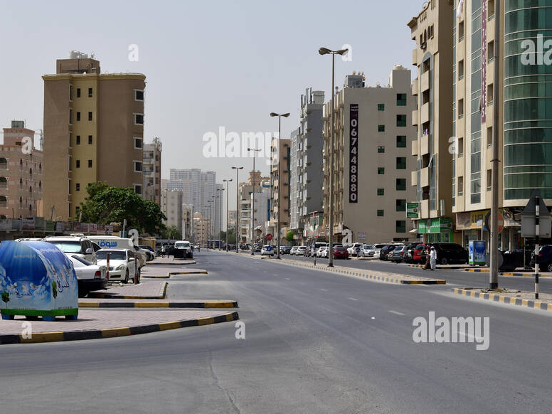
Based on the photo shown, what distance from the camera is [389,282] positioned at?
141 feet

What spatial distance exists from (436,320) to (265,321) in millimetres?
3835

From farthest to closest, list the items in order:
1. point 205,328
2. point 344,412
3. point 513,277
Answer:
1. point 513,277
2. point 205,328
3. point 344,412

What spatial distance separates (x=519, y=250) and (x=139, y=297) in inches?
1607

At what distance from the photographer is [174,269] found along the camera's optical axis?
187ft

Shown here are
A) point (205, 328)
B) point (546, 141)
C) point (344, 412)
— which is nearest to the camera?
point (344, 412)

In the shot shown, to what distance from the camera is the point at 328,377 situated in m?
11.9

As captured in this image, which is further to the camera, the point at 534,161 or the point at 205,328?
the point at 534,161

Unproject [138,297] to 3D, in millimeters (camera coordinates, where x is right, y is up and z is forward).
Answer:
(-4034, -2655, 26614)

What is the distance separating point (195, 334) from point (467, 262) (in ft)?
179

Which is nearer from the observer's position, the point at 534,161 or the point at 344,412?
the point at 344,412

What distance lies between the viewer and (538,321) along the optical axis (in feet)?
70.4

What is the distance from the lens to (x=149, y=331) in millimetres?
18047

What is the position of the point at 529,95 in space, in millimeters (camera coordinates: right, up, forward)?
(18246, 8029, 66098)

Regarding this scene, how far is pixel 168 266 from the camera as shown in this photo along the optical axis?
212 ft

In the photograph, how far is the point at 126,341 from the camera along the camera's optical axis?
52.9 feet

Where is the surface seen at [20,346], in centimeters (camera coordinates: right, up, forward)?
(-433, -235, 1533)

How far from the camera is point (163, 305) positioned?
23838 millimetres

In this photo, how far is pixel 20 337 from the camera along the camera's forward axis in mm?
15784

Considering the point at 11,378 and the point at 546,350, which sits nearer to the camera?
the point at 11,378

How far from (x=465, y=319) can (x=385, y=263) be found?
195 feet

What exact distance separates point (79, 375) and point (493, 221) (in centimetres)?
2392

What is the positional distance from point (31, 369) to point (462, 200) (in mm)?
70203
